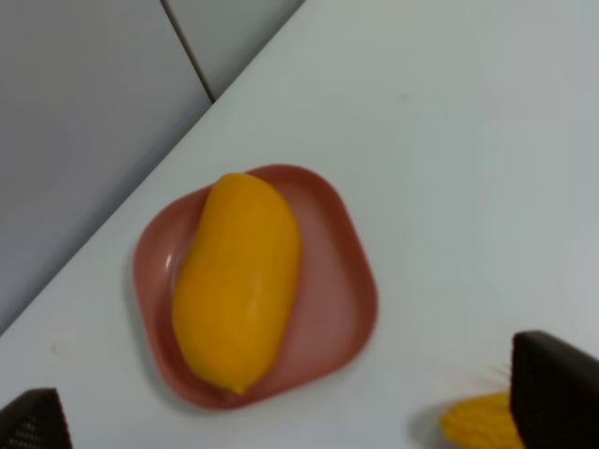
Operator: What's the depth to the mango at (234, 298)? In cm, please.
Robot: 31.6 centimeters.
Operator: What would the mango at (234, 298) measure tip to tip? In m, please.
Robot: 0.125 meters.
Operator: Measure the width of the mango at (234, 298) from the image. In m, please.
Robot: 0.070 meters.
